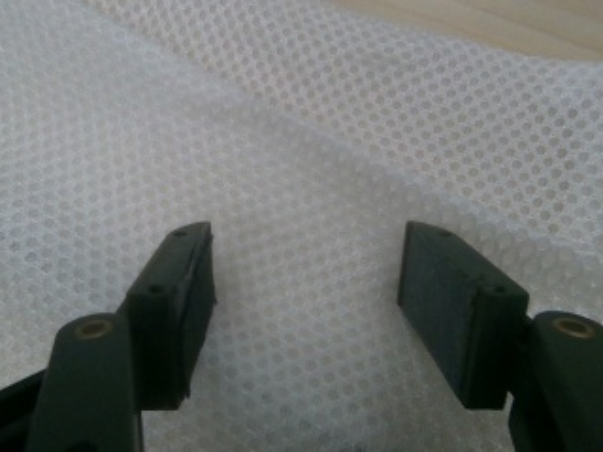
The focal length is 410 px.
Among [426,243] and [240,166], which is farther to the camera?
[240,166]

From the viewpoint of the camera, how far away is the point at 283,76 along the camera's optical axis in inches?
4.99

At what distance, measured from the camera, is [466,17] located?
0.128m

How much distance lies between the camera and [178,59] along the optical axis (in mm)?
127

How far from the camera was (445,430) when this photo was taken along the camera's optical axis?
0.104m

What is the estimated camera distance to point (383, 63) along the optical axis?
0.126 metres

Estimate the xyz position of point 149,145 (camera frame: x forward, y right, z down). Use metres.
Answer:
(0.123, -0.047, -0.025)

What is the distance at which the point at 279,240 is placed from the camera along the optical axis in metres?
0.117

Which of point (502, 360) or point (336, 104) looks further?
point (336, 104)

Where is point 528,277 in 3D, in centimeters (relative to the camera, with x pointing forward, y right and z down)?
(10.1, 5.4, 1.2)

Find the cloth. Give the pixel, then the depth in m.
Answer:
(473, 104), 0.123 m

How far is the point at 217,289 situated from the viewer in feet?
0.360

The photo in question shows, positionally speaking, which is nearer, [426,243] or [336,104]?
[426,243]

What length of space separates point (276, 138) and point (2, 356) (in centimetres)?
9.6

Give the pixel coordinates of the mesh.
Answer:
(296, 189)

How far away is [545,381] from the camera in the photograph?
2.43 inches

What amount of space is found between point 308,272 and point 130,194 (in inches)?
2.28

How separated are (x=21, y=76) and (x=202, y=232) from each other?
9.5 cm
